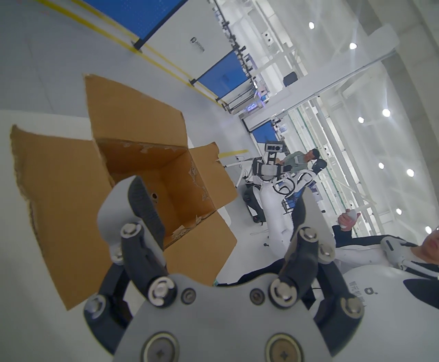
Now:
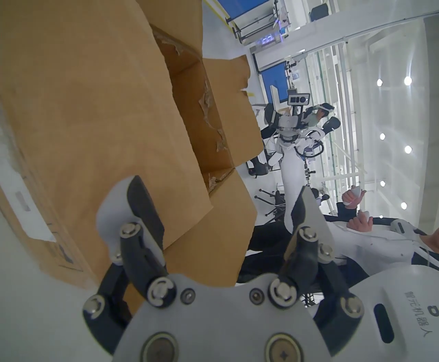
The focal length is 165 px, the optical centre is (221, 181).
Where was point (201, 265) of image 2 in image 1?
[187, 263]
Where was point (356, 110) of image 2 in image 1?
[346, 148]
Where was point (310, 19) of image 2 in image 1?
[284, 85]
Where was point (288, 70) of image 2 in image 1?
[275, 126]
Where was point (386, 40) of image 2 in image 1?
[354, 85]
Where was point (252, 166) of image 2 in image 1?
[255, 213]
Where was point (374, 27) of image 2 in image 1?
[340, 78]
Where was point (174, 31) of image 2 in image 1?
[169, 142]
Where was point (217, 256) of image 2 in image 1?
[199, 261]
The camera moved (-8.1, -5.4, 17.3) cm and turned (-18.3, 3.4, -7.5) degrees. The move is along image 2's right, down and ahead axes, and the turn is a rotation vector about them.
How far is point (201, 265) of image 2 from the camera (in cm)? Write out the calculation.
In image 1: (187, 263)
Lens distortion: small
With the camera's turn undone = (187, 263) rotated by (18.3, -3.4, 7.5) degrees = (174, 200)
Shift in y = 200 − 265 = -65 px
Pixels from centre = 200 − 181 = 19 px
Depth = (focal length × move down − pixels from centre × move ahead) ÷ shift = (165 × (-5.4) − 19 × 17.3) ÷ (-65) = (-891 − 328.7) ÷ (-65) = -1219.7 ÷ (-65) = 18.8 cm
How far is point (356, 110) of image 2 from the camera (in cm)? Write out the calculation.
In image 1: (346, 148)
Lens distortion: too large to triangulate
Estimated depth ≈ 462.6 cm
